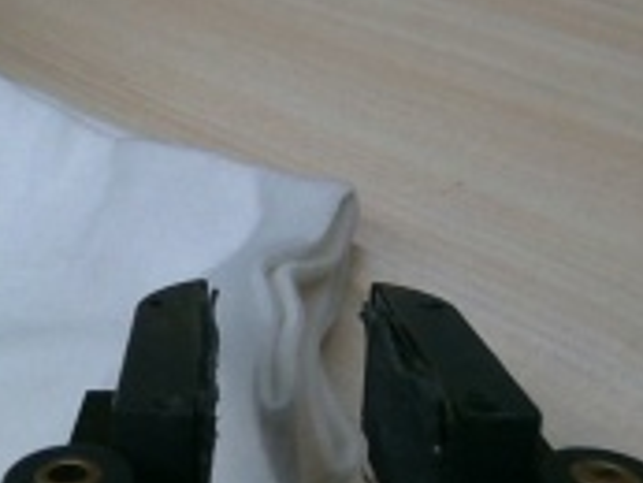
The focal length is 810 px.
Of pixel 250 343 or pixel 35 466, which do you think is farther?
pixel 250 343

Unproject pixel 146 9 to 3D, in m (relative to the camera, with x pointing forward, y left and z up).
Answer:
(0.219, 0.048, 0.063)

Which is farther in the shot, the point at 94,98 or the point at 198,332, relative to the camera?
the point at 94,98

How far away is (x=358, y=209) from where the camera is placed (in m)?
0.18

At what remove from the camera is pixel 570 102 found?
18.5cm

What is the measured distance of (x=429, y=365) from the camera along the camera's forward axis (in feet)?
0.27

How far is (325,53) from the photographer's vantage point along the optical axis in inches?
7.95

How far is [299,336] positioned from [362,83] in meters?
0.08

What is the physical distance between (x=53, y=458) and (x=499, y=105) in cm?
14.2

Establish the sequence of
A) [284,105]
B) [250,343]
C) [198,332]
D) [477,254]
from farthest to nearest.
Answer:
[284,105], [477,254], [250,343], [198,332]

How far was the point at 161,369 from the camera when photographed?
0.263 feet

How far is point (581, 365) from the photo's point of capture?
153mm

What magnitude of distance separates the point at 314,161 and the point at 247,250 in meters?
0.03

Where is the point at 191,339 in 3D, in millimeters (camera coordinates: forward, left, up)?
(86, 14, -11)

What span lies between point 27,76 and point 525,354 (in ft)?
0.48

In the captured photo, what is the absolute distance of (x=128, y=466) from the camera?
6.9 cm

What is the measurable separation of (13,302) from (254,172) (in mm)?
59

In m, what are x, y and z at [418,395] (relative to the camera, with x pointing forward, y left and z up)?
(0.079, -0.009, -0.015)

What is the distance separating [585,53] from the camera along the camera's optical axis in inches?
7.57

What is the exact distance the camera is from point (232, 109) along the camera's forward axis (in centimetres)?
19.6

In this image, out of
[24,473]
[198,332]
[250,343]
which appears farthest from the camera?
[250,343]

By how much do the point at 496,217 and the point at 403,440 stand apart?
9.7 centimetres
